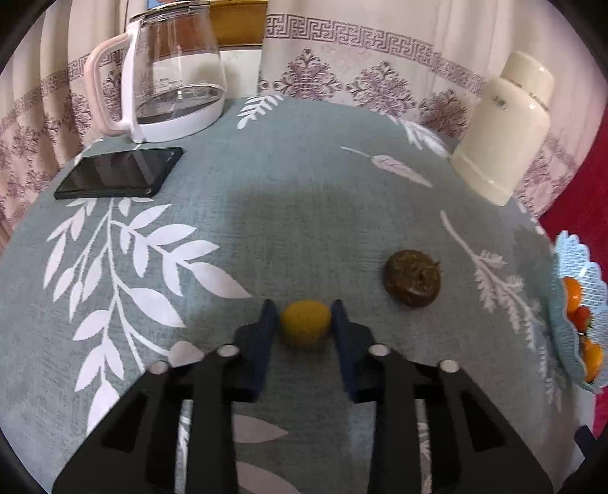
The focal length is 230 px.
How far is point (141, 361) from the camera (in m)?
0.095
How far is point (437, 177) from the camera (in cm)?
25.4
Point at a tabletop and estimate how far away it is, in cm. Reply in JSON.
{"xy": [304, 227], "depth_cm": 16.9}
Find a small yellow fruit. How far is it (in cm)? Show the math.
Pixel: (304, 323)
Opposite edges: (305, 299), (305, 349)
Size in the image = 349 − 299 = 50 px
Actual size ≈ 2.5 cm
Depth = focal length × actual size ÷ size in the image = 230 × 2.5 ÷ 50 = 11.5 cm
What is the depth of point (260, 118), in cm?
28.5
